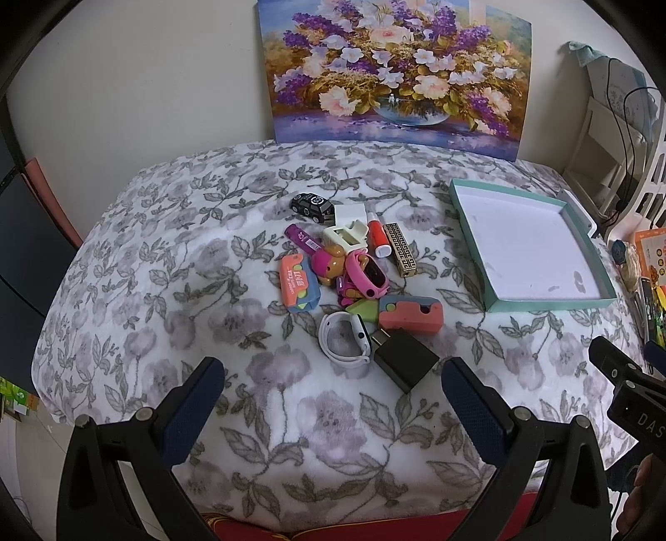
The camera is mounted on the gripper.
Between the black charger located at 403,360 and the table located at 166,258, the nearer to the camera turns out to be the black charger.
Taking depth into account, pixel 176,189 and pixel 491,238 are 24.5 in apart.
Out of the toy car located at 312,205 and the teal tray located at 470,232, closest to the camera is the teal tray.
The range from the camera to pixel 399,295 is 10.8 in.
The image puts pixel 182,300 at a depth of 12.0 in.
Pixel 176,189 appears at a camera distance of 18.5 in.
